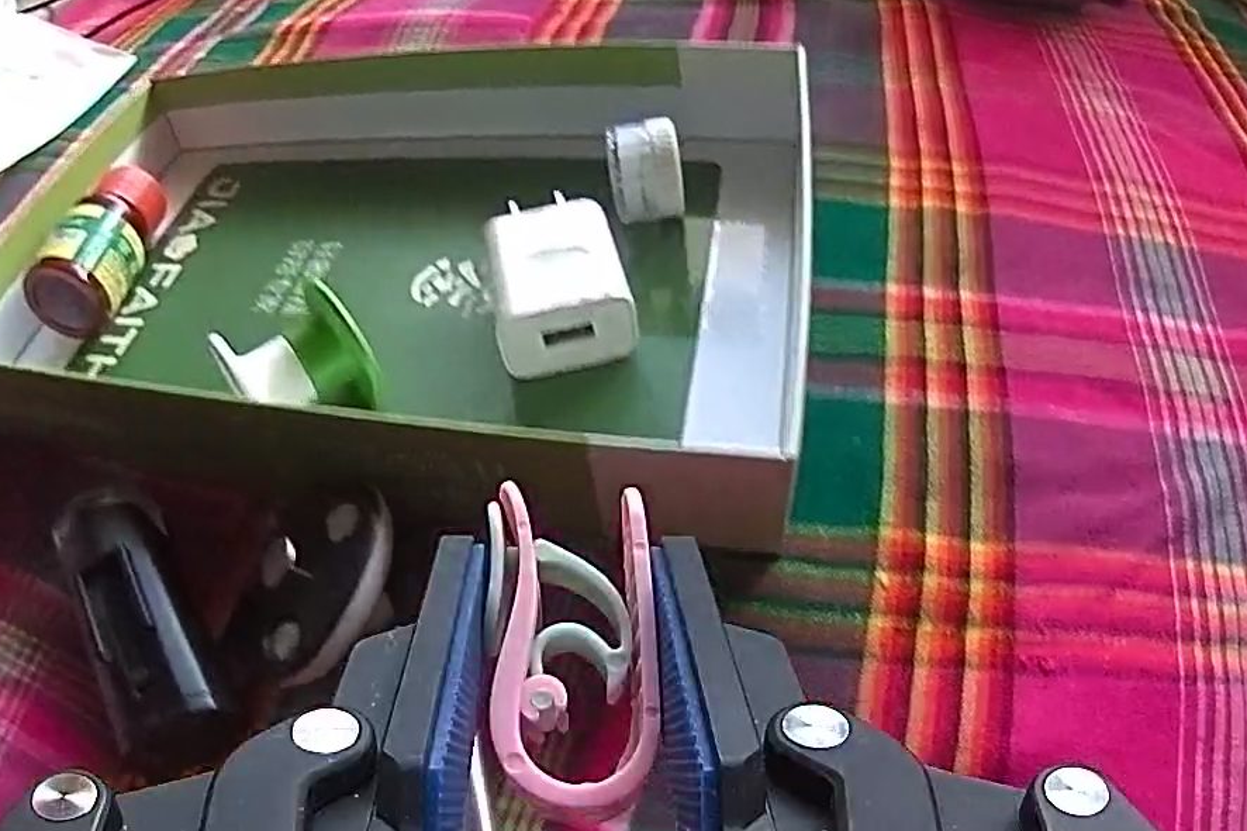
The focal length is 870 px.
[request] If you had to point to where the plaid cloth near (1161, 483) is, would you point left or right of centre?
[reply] right
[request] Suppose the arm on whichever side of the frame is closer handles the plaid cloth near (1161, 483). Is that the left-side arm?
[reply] no
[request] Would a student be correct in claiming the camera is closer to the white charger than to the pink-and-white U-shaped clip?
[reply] no
